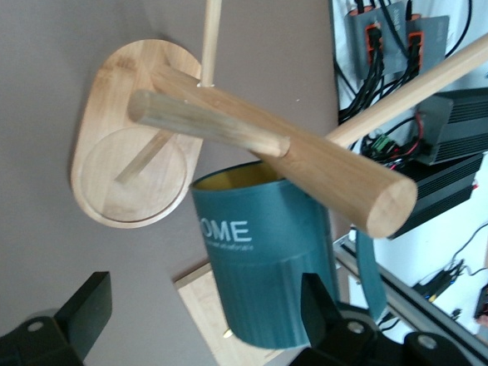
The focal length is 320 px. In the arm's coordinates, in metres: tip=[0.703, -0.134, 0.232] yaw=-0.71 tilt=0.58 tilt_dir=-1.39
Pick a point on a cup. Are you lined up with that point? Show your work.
Cup: at (261, 258)
Going straight down, the gripper lands at: (119, 149)
Error right in the picture ≈ 0.029 m
Error up in the picture ≈ 0.014 m, ignoring height (the point only appears below the landing spot because of the viewpoint)
Picture right, in the arm's axes = (cos(yaw), sin(yaw)) = (cos(-0.71), sin(-0.71)) = (0.758, -0.652)
Picture up, in the arm's axes = (-sin(yaw), cos(yaw)) = (0.652, 0.758)
Move = error right * picture right + error up * picture up = 0.029 * (0.758, -0.652) + 0.014 * (0.652, 0.758) = (0.031, -0.008) m
Goal = tip + move = (0.703, -0.134) + (0.031, -0.008) = (0.734, -0.142) m
Length of the move = sqrt(0.031^2 + (-0.008)^2) = 0.032 m
Lined up (within 0.02 m)? 0.032 >= 0.02, so no
